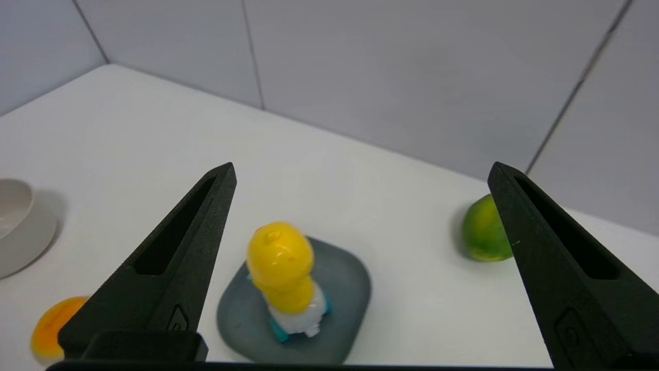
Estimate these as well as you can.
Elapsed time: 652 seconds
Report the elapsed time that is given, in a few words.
652 seconds

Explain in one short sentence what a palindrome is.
A palindrome is a word or phrase that reads the same forwards and backwards.

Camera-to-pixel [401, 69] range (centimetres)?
approx. 39.5 cm

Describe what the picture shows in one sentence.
Two black gripper fingers frame a white tabletop holding a grey dish with a yellow, white and blue object on it, along with a round green object, an orange object and a white round container.

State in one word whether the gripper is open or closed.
Open

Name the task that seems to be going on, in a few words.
Possibly picking or placing a toy-like object

